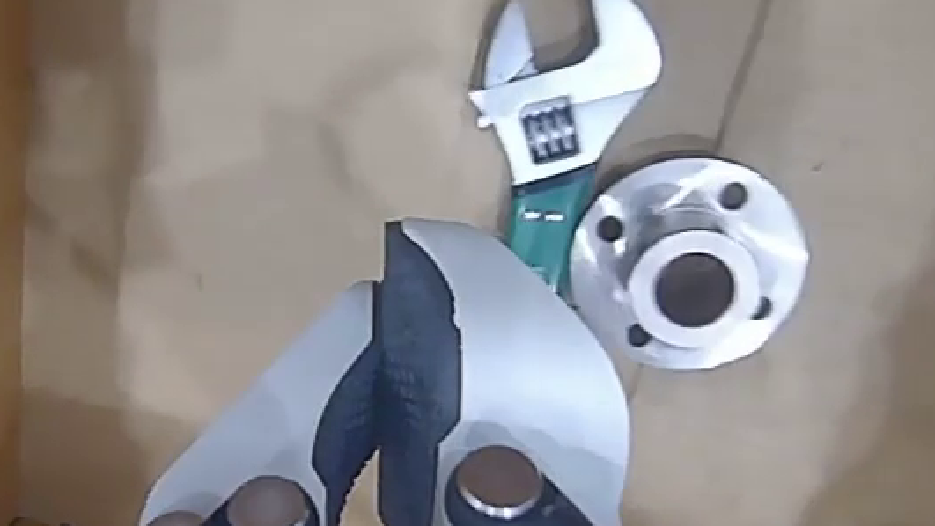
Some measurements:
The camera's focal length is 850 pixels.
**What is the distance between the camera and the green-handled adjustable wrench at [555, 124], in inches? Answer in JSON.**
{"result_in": 7.9}

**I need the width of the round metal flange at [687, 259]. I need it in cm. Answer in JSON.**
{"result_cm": 5.7}

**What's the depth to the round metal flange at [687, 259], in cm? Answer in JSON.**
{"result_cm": 20.1}

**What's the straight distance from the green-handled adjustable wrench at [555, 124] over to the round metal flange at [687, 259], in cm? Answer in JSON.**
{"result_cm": 4.5}

